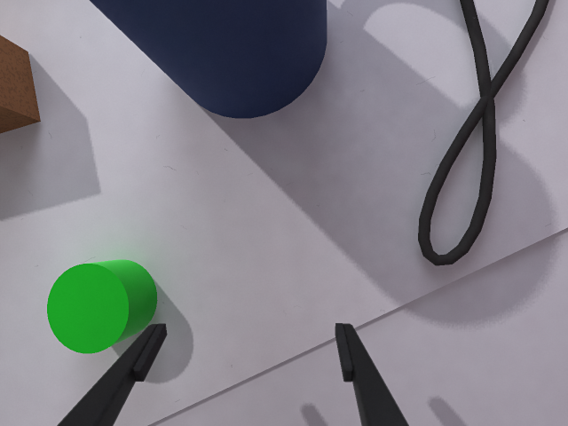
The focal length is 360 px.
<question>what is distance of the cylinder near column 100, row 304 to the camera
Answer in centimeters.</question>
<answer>around 15.5 centimeters</answer>
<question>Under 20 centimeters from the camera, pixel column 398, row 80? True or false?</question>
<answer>true</answer>
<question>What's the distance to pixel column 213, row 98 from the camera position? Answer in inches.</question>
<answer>around 6.0 inches</answer>
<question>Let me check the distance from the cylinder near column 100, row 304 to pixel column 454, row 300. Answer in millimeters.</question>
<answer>around 155 millimeters</answer>
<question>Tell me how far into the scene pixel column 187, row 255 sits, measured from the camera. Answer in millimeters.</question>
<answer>around 177 millimeters</answer>
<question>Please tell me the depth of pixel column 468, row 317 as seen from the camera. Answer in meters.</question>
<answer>around 0.160 meters</answer>
